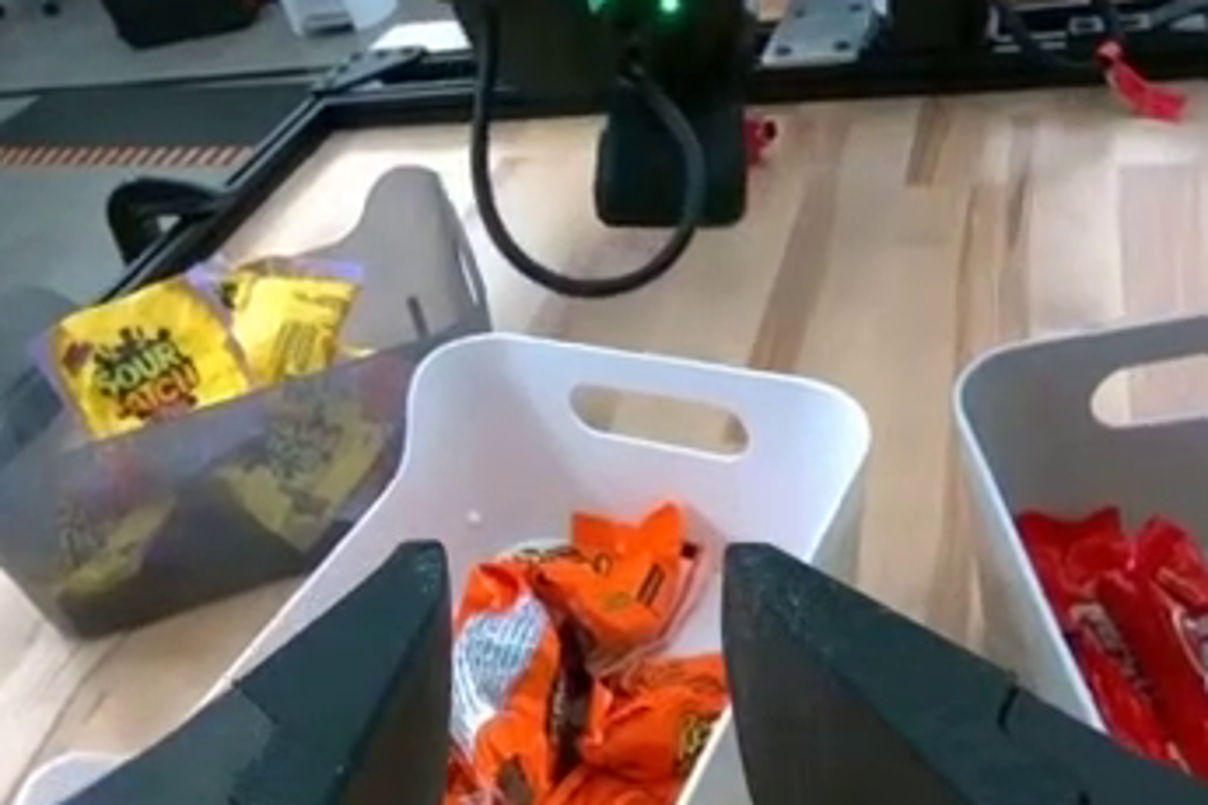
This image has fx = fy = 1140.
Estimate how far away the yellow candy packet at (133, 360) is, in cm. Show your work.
Physical size ≈ 6.8 cm
Opposite edges: (61, 385), (230, 329)
Size in pixels = √((230 − 61)² + (385 − 329)²) = 178 px
Depth = focal length × physical size ÷ size in pixels = 1140 × 6.8 ÷ 178 = 43.6 cm
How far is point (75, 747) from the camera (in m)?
0.365
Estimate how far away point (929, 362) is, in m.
0.415
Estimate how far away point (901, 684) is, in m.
0.075
